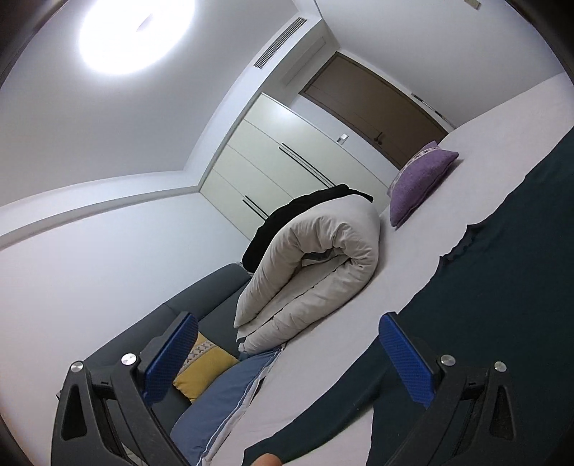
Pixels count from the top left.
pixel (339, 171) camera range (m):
2.166
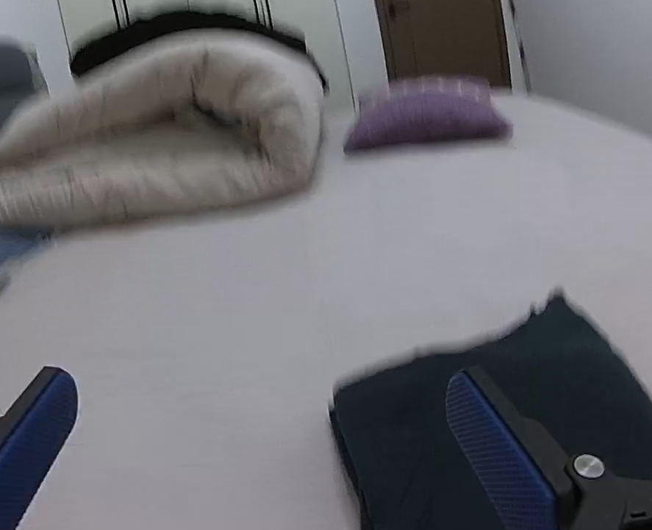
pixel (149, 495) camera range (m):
0.317
